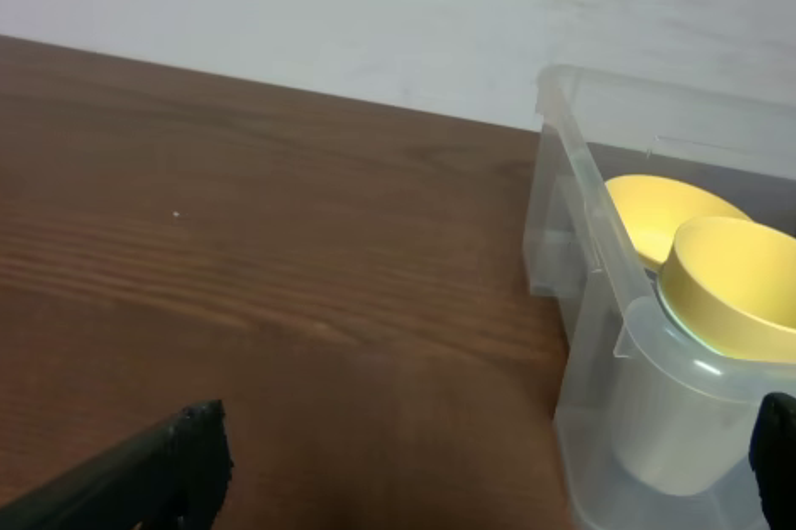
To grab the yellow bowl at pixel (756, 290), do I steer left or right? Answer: right
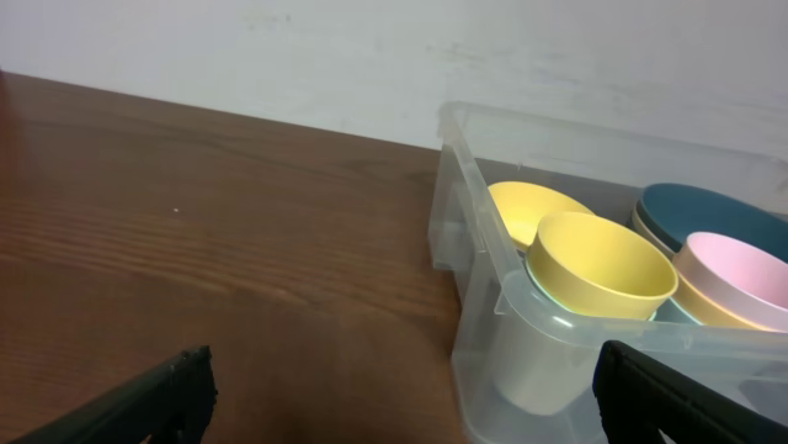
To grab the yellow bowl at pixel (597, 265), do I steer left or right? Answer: right
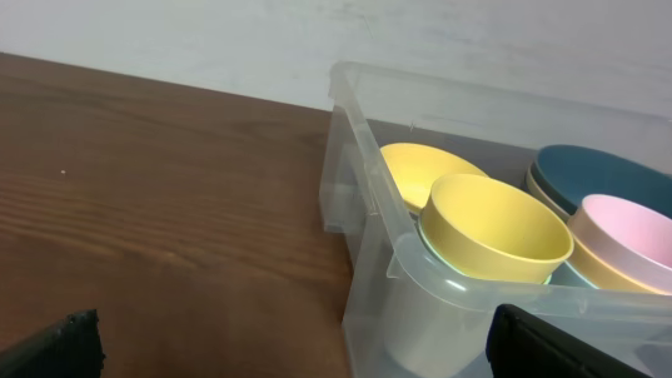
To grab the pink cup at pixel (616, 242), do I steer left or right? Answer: right
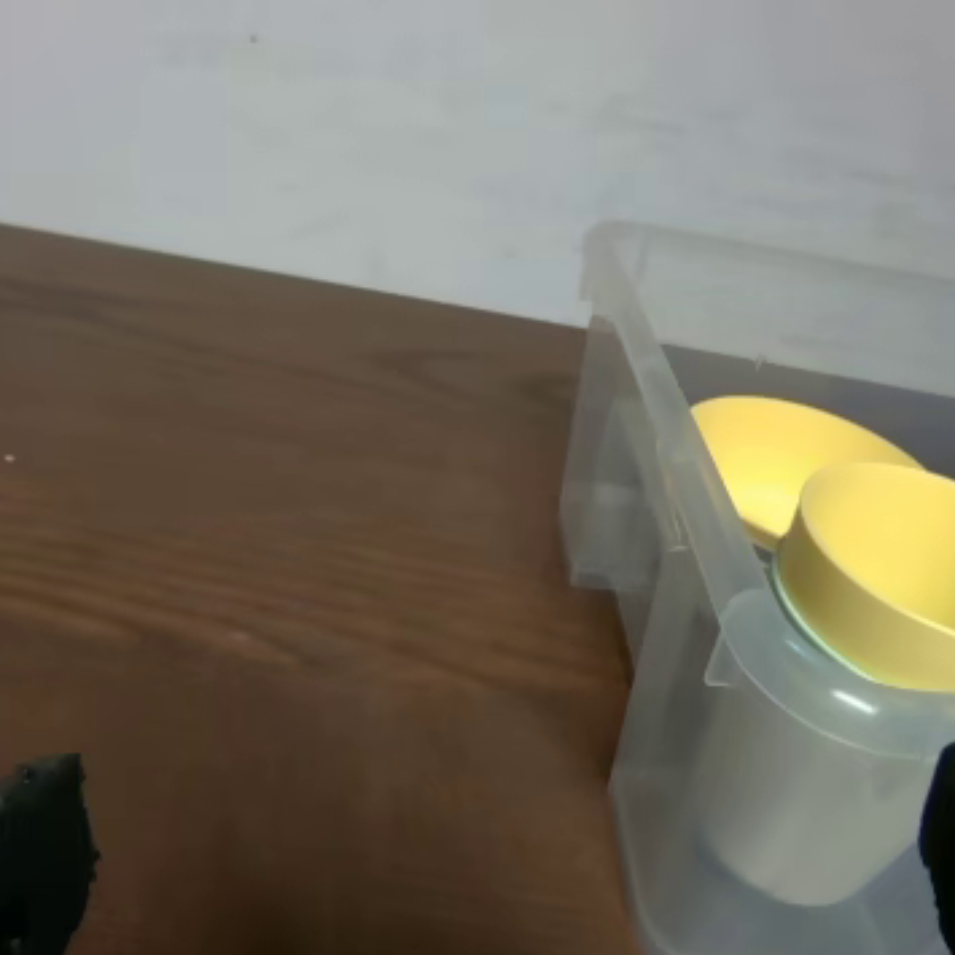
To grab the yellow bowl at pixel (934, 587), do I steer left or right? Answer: right
